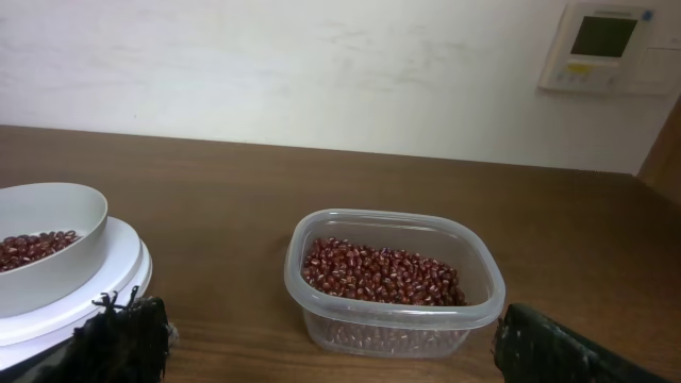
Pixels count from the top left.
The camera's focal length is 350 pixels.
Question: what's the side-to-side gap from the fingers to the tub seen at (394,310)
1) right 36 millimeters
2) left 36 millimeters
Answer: 1

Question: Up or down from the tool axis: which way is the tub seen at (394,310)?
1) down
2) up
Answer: 1

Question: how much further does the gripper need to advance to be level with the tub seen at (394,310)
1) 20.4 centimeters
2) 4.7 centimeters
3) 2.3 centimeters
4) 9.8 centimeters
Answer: 4

